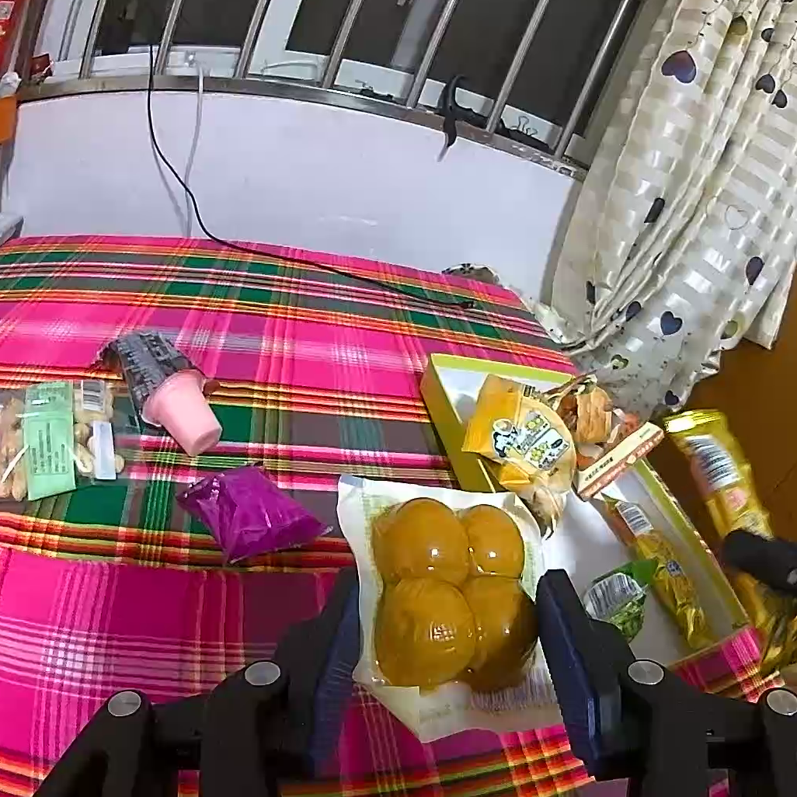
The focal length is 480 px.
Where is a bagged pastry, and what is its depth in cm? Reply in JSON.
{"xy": [513, 428], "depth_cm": 29.8}
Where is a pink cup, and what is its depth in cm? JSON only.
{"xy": [181, 407], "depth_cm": 25.4}
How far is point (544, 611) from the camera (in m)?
0.106
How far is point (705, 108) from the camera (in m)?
0.563
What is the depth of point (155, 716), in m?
0.065
